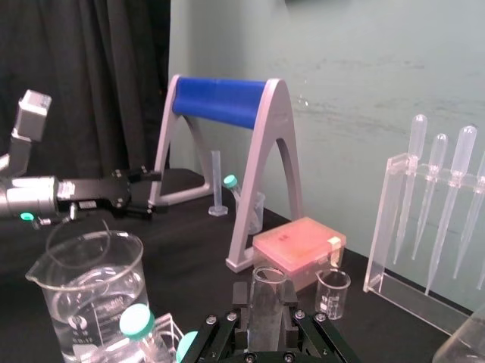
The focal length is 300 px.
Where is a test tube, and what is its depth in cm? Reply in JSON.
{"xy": [217, 209], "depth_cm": 63.3}
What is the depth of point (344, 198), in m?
0.802
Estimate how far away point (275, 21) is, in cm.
85.7
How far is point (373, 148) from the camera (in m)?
0.706
